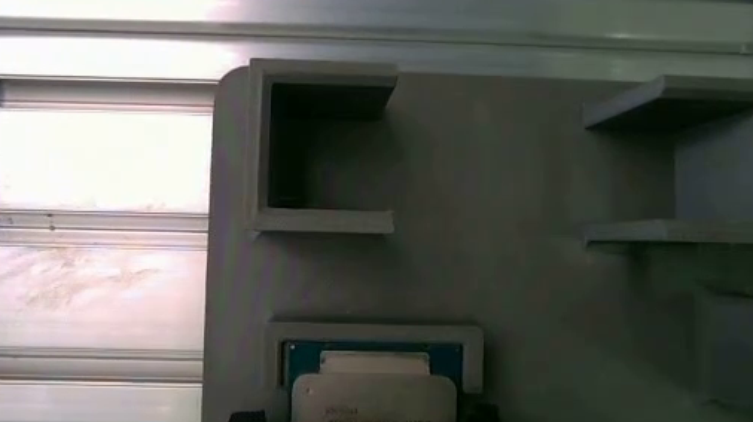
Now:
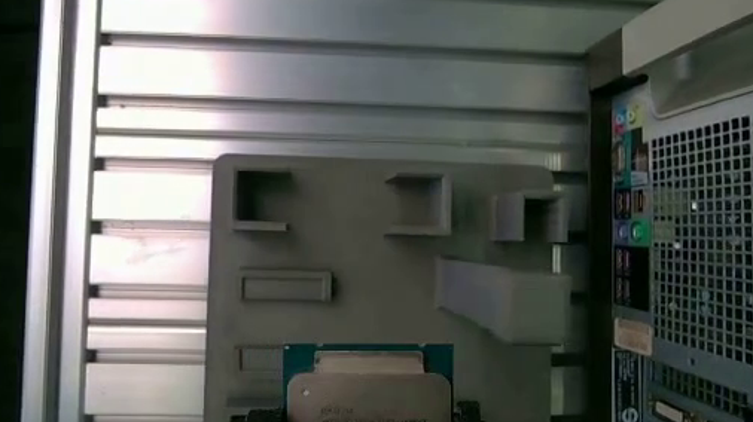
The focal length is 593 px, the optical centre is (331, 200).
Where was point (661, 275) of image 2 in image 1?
out of view
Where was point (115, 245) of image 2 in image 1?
[10, 265]
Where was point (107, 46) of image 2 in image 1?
out of view
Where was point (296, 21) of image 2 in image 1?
out of view
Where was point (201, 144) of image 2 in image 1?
[191, 51]
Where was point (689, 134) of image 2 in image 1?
out of view
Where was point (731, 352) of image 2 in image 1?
out of view
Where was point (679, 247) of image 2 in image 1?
out of view
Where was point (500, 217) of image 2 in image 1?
out of view
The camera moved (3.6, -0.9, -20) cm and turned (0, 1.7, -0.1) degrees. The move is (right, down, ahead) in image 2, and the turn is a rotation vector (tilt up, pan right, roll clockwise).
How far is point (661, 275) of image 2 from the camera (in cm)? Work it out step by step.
In image 1: out of view, so can't triangulate
Depth ≈ 32.3 cm
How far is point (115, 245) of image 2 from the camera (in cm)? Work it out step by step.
In image 1: (10, 265)
Lens distortion: small
Corrected for the turn = (10, 265) rotated by (0, -1.7, 0.1) degrees = (-13, 266)
Shift in x = -13 - 115 = -128 px
Pixels from centre = -13 - 331 = -344 px
Depth = (focal length * move right - pixels from centre * move ahead) / shift = (593 * 3.6 - (-344) * (-20)) / (-128) = (2134.8 - 6880) / (-128) = -4745.2 / (-128) = 37.1 cm
